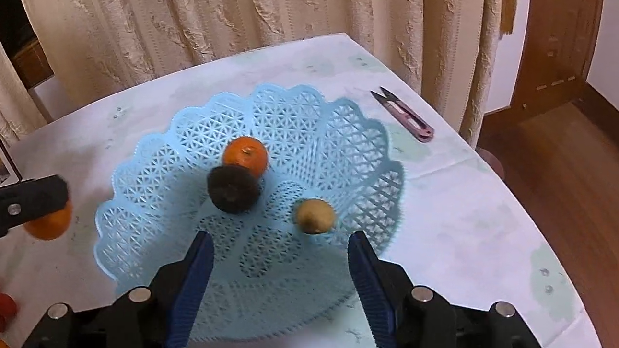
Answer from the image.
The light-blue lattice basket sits 7 inches from the camera.
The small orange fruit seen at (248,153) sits 9 inches from the camera.
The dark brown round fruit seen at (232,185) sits 8 inches from the camera.
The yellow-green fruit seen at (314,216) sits 8 inches from the camera.
